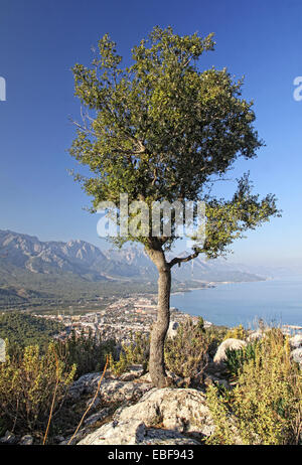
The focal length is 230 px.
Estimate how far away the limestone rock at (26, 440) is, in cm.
418.8
